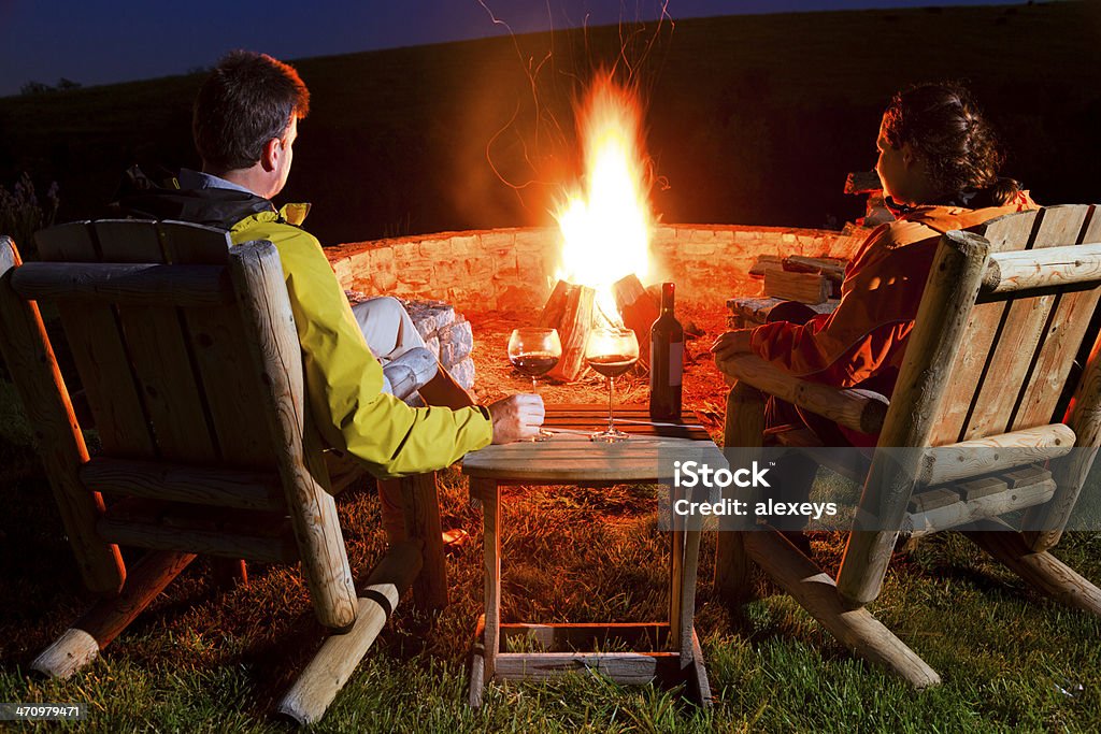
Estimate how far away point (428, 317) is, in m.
4.168
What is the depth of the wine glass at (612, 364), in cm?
218.8
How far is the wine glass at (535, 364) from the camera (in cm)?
234.0
